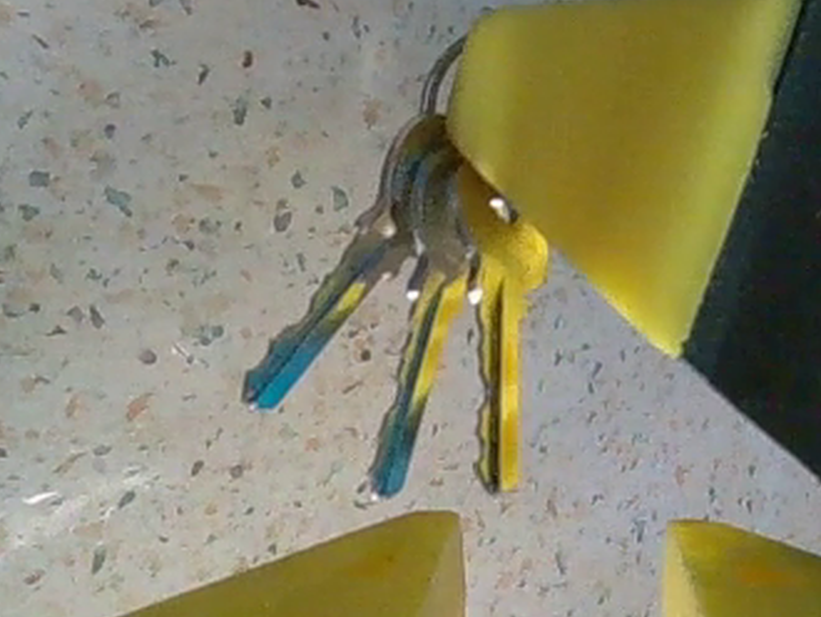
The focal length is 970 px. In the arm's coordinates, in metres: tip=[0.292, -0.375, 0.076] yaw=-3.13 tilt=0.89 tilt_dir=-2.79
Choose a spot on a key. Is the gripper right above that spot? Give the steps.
Key: pixel (384, 237)
Going straight down, the gripper lands at: (217, 398)
Gap right in the image ≈ 0.001 m
Gap up in the image ≈ 0.029 m
Image right, in the arm's axes = (cos(yaw), sin(yaw)) = (cos(-3.13), sin(-3.13)) = (-1.000, -0.012)
Image up, in the arm's axes = (-sin(yaw), cos(yaw)) = (0.012, -1.000)
Move = gap right × image right + gap up × image up = 0.001 × (-1.000, -0.012) + 0.029 × (0.012, -1.000) = (-0.001, -0.029) m
Target = tip + move = (0.292, -0.375) + (-0.001, -0.029) = (0.291, -0.404) m
Distance to move = √((-0.001)² + (-0.029)²) = 0.029 m
Lined up (within 0.02 m)? 0.029 ≥ 0.02, so no
